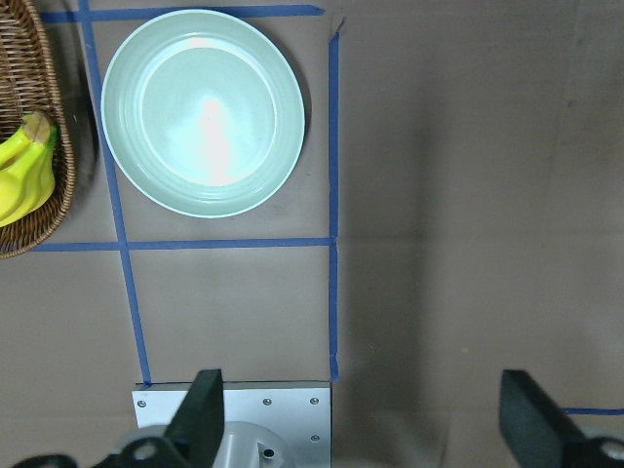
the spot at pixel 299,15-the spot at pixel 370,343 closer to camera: The spot at pixel 299,15.
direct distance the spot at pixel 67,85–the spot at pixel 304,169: 25.5 cm.
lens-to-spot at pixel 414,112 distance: 47.0 cm.
